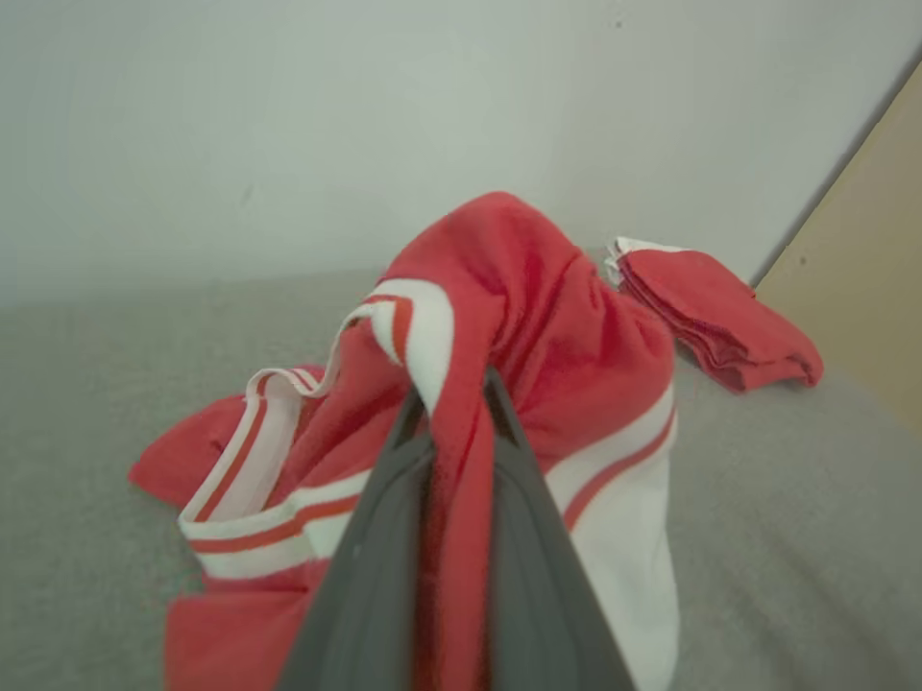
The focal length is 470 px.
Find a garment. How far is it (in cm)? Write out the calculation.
Pixel: (752, 351)
Opposite edges: (621, 238), (784, 378)
Span in pixels = sqrt((784 - 621)**2 + (378 - 238)**2) = 215 px
Physical span ~ 16.7 cm
Distance = focal length * physical span / span in pixels = 470 * 16.7 / 215 = 36.5 cm
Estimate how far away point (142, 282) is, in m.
0.405
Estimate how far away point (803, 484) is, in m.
0.294
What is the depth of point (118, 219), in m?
0.365
